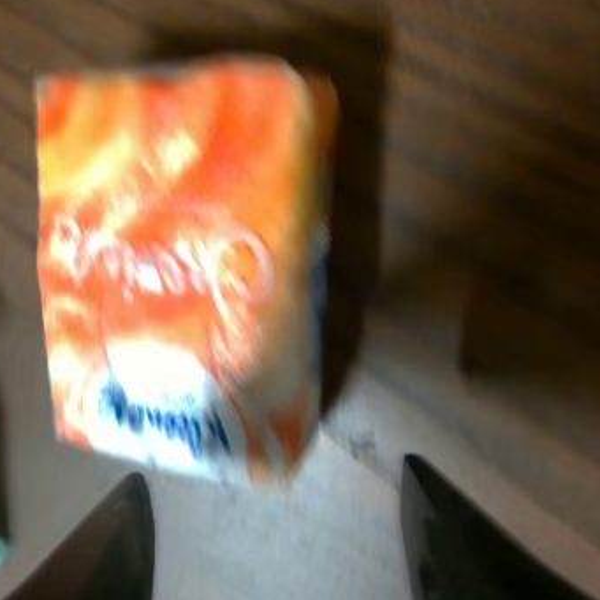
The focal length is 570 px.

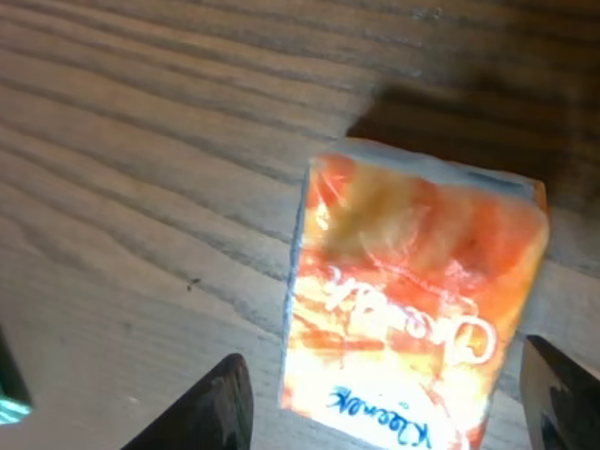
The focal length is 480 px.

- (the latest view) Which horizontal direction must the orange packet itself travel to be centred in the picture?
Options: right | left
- left
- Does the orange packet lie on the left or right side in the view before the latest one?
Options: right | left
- left
